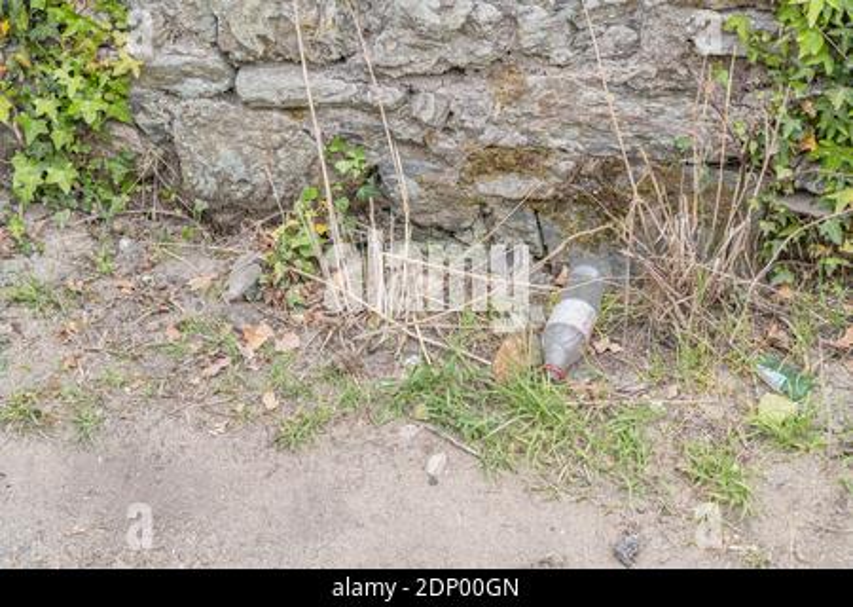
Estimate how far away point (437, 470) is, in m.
3.380
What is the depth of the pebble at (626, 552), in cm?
310.5
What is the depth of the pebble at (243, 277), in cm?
401.2
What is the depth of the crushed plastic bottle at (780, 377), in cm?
357.6
